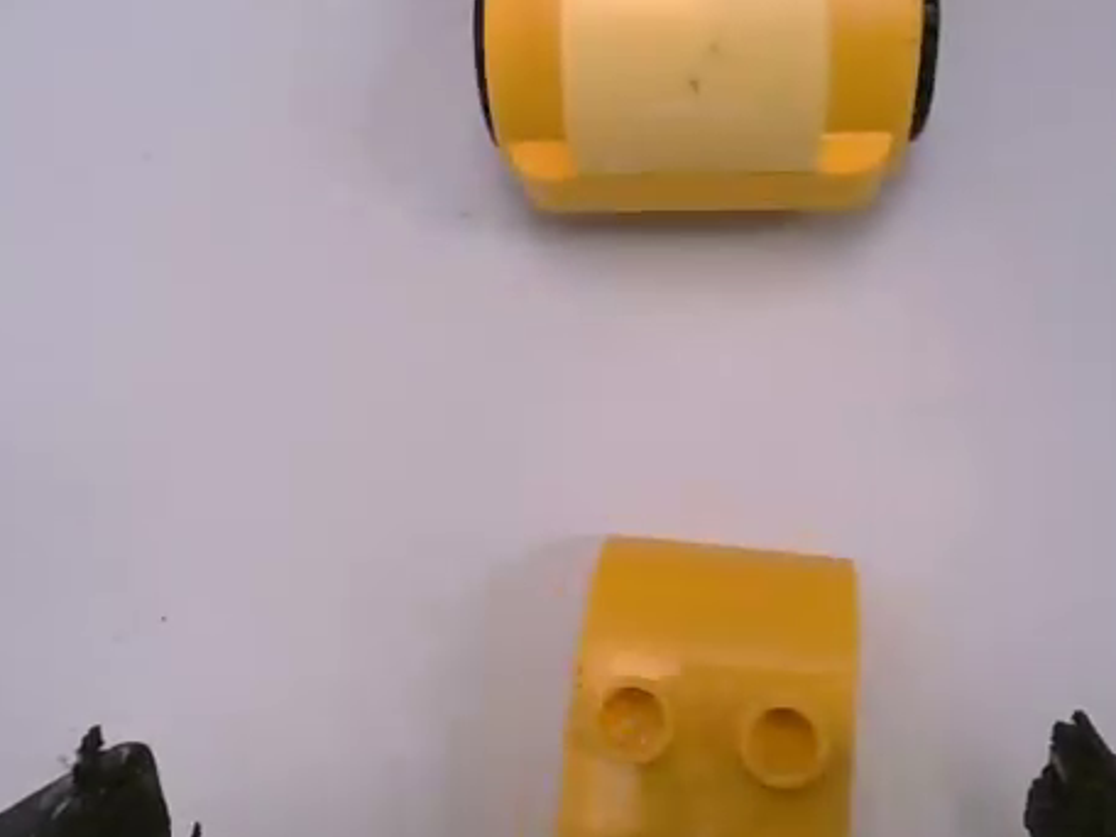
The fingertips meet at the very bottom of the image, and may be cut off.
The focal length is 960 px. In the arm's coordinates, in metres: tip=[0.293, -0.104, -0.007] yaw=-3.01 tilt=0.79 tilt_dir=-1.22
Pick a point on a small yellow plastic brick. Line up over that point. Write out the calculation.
Small yellow plastic brick: pixel (698, 796)
Going straight down, the gripper lands at: (605, 793)
Error right in the picture ≈ 0.010 m
Error up in the picture ≈ 0.000 m
Picture right, in the arm's axes = (cos(yaw), sin(yaw)) = (cos(-3.01), sin(-3.01)) = (-0.991, -0.131)
Picture up, in the arm's axes = (-sin(yaw), cos(yaw)) = (0.131, -0.991)
Move = error right * picture right + error up * picture up = 0.010 * (-0.991, -0.131) + 0.000 * (0.131, -0.991) = (-0.010, -0.001) m
Goal = tip + move = (0.293, -0.104) + (-0.010, -0.001) = (0.283, -0.105) m
Distance to move = sqrt((-0.010)^2 + (-0.001)^2) = 0.010 m
Already lined up (within 0.02 m)? 0.010 < 0.02, so yes
